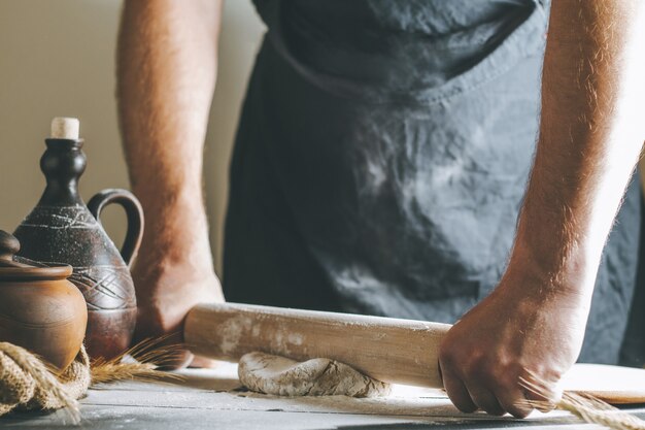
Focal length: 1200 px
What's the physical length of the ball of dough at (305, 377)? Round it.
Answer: about 6 inches
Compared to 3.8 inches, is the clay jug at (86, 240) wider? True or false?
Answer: true
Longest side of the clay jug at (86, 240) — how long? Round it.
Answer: about 10 inches
